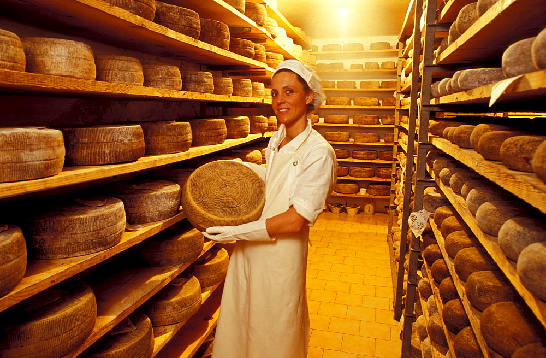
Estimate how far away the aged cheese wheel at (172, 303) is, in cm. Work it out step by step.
Edge pixels: (151, 322), (199, 283)
Real span ≈ 35.0 cm
Apparent span = √((199 - 151)² + (322 - 283)²) = 62 px
Focal length ≈ 390 px
Distance from the camera = focal length × real span / apparent span = 390 × 35.0 / 62 = 220.2 cm
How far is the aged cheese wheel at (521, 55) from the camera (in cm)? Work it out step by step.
Edge pixels: (519, 40), (519, 75)
Real span ≈ 9.4 cm
Apparent span = 75 - 40 = 35 px
Distance from the camera = focal length × real span / apparent span = 390 × 9.4 / 35 = 104.7 cm
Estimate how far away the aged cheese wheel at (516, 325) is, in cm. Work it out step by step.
Edge pixels: (481, 332), (545, 332)
Real span ≈ 19.0 cm
Apparent span = 545 - 481 = 64 px
Distance from the camera = focal length × real span / apparent span = 390 × 19.0 / 64 = 115.8 cm
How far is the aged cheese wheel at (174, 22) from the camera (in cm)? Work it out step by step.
Edge pixels: (155, 9), (200, 27)
Real span ≈ 26.3 cm
Apparent span = √((200 - 155)² + (27 - 9)²) = 48 px
Distance from the camera = focal length × real span / apparent span = 390 × 26.3 / 48 = 213.7 cm
